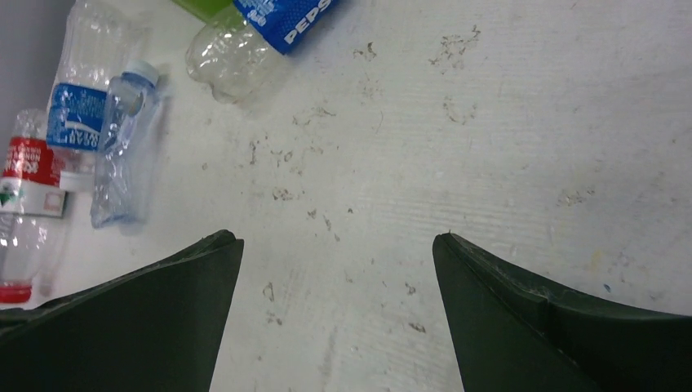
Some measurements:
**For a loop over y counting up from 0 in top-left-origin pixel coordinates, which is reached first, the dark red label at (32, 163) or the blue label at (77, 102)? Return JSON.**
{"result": "the blue label"}

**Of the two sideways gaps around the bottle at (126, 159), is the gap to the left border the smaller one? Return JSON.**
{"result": "yes"}

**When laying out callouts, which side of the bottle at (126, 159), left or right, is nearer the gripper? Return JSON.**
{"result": "right"}

